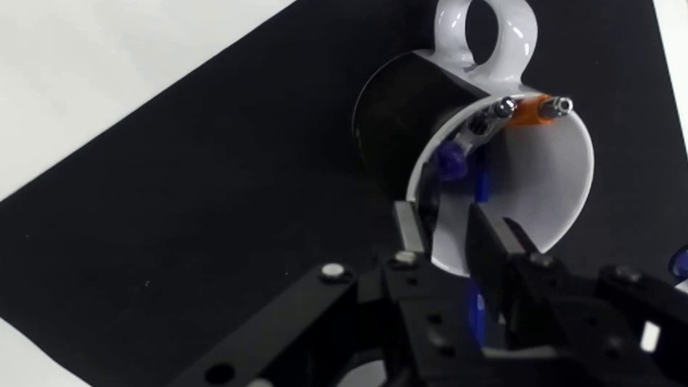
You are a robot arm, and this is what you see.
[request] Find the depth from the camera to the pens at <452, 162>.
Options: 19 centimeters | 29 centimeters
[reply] 19 centimeters
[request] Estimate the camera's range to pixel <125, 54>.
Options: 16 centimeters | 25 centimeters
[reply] 25 centimeters
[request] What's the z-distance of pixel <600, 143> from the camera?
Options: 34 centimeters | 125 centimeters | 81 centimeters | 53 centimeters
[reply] 34 centimeters
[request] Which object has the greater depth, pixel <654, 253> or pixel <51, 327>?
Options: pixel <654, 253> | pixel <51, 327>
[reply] pixel <654, 253>
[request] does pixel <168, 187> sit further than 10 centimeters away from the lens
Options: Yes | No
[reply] Yes
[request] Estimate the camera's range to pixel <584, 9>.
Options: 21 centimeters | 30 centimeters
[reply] 30 centimeters
